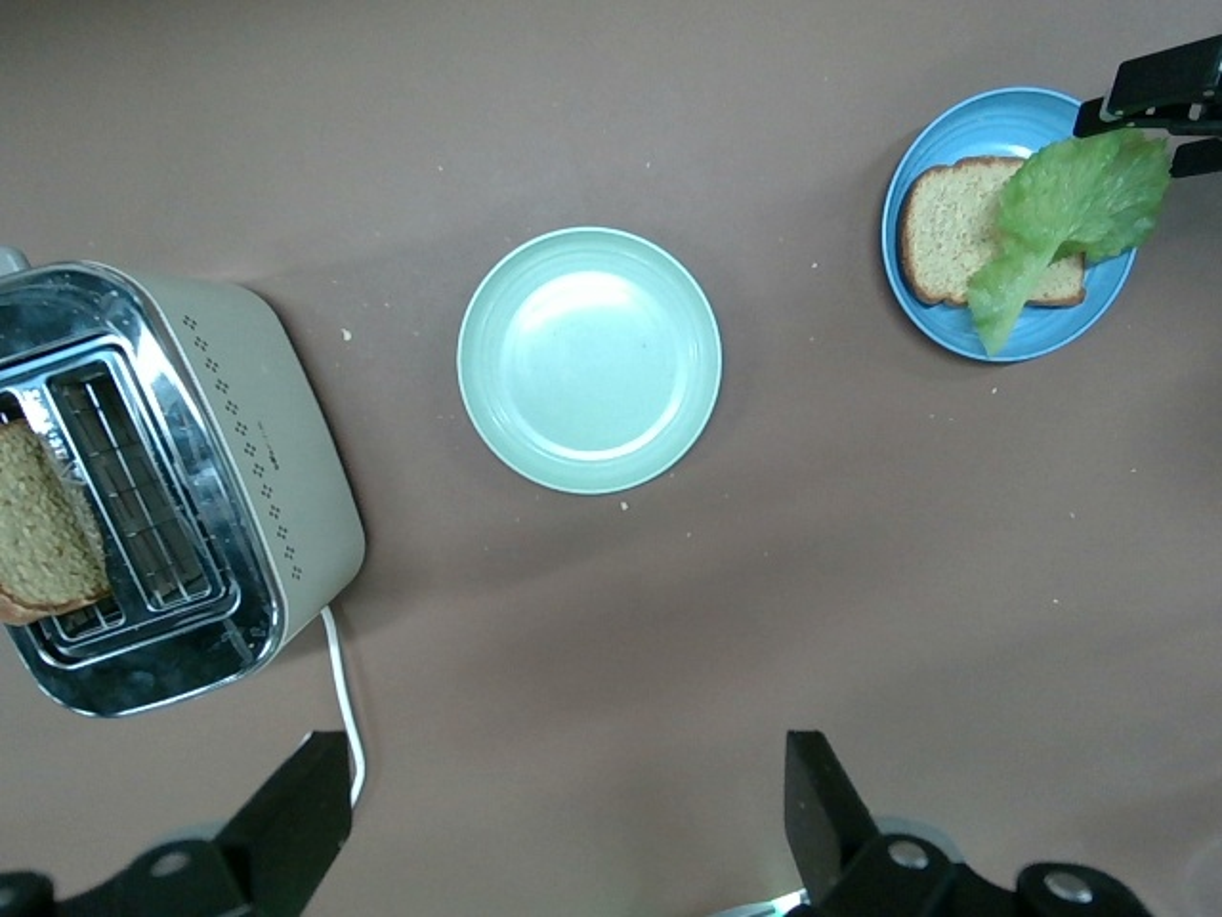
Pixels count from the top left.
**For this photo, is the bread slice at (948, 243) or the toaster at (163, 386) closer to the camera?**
The toaster.

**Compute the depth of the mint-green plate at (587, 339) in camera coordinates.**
0.57 m.

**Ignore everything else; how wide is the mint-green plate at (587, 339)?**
0.20 m.

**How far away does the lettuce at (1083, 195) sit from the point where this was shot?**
0.52 m.

